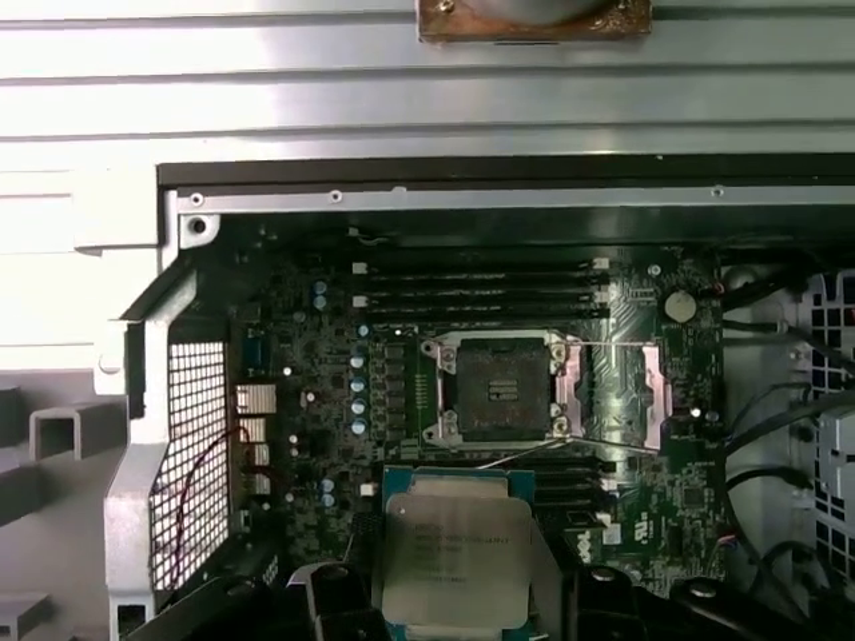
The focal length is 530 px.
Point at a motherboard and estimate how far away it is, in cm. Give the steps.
Position in the image: (563, 363)
Edges: (243, 417), (722, 421)
Size in the image = √((722 − 243)² + (421 − 417)²) = 479 px
True size ≈ 29.9 cm
Depth = focal length × true size ÷ size in the image = 530 × 29.9 ÷ 479 = 33.1 cm
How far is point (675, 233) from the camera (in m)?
0.299
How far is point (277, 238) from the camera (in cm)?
28.6
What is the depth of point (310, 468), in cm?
33.6
